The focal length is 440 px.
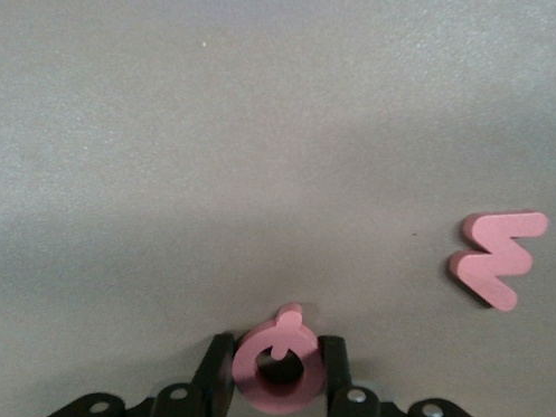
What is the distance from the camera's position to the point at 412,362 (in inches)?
5.96

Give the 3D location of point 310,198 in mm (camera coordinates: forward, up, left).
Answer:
(146, 3, -11)

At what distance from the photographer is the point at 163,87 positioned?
0.474 ft

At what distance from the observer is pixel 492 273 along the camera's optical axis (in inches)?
5.46

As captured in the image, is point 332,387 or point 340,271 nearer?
point 332,387

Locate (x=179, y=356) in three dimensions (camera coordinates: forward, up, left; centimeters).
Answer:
(15.7, -5.3, 3.5)

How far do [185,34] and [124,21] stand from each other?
0.020 meters

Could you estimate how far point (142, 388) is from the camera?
0.160 meters

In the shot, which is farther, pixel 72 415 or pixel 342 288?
pixel 342 288

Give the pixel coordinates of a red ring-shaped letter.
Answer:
[275,365]

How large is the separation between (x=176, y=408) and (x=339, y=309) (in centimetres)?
6.3

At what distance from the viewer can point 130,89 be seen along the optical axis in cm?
14.5

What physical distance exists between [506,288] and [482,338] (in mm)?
21

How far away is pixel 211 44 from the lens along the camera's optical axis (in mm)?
141

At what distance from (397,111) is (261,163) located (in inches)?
1.90

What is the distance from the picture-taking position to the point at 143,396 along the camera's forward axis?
0.160 meters

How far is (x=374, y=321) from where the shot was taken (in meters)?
0.150

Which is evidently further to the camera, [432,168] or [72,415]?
[432,168]
